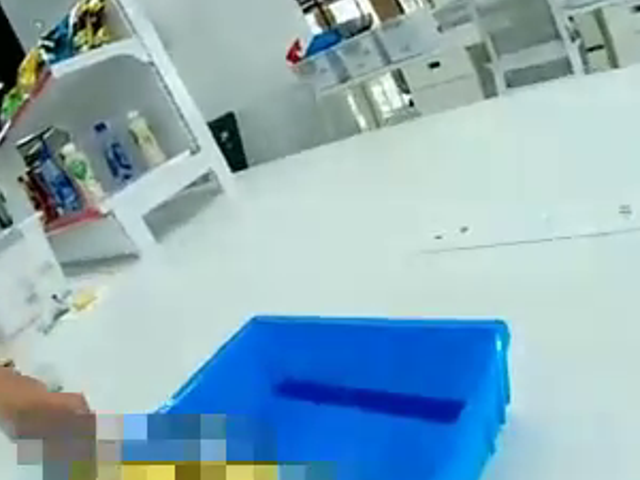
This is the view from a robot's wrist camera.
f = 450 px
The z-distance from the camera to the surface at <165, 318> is 64 centimeters.
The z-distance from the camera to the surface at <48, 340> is 78 centimeters.
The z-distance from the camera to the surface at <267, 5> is 287 centimeters.
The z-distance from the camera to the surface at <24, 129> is 123 centimeters.
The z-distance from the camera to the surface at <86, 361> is 61 centimeters.
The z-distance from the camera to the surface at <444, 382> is 28 centimeters.
